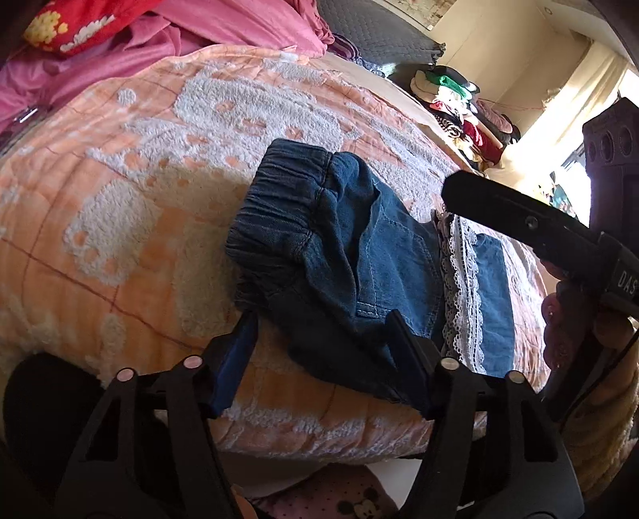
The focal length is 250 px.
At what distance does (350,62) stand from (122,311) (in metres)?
1.76

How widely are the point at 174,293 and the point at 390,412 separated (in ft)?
0.55

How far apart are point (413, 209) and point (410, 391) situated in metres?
0.25

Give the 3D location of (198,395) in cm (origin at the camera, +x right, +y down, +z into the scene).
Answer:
(-3.7, 4.4, 6.1)

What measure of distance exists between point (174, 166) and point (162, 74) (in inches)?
8.44

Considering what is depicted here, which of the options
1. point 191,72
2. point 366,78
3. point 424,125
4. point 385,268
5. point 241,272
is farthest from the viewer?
point 366,78

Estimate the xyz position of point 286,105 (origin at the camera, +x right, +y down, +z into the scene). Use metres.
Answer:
(-0.041, -0.191, 0.272)

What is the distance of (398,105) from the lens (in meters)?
0.84

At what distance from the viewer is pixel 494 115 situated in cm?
143.6

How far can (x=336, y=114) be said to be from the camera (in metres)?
0.34

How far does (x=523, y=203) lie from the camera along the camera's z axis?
0.07 meters

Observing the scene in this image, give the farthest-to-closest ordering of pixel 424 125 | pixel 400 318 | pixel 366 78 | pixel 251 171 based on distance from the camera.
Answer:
pixel 366 78 → pixel 424 125 → pixel 251 171 → pixel 400 318

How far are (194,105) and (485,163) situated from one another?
2.15 meters

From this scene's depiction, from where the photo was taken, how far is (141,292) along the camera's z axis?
0.355 feet

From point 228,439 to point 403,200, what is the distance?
0.30 m

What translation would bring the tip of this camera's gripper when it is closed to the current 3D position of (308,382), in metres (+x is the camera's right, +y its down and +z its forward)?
(-0.005, 0.042, 0.004)

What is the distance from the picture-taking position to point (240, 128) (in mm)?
227

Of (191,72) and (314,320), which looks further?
(191,72)

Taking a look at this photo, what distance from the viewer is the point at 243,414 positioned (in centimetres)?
11.2

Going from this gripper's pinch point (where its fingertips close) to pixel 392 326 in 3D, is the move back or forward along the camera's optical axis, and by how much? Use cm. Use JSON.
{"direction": "back", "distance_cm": 2.4}

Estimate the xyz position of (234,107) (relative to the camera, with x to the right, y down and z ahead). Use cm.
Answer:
(-9.8, -17.3, 24.0)

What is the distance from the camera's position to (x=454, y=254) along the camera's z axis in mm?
213

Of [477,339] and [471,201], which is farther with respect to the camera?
[477,339]

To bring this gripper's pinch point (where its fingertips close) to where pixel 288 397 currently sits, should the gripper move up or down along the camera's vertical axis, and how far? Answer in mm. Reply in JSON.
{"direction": "down", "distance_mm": 49}

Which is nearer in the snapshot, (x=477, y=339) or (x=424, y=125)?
(x=477, y=339)

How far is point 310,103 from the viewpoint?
1.029ft

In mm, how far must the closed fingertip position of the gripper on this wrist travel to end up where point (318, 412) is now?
64
